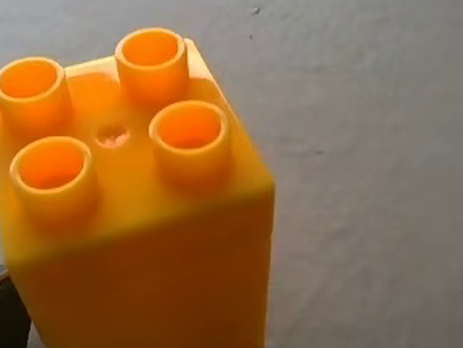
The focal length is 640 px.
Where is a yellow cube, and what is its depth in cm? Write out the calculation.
Location: (133, 186)
Edge pixels: (3, 251), (262, 164)
Apparent size = sqrt((262 - 3)^2 + (251 - 164)^2) = 273 px
Real size ≈ 3.2 cm
Depth = focal length * real size / apparent size = 640 * 3.2 / 273 = 7.5 cm
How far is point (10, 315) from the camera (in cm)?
8.8
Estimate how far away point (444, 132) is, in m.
0.137
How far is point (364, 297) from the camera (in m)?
0.110
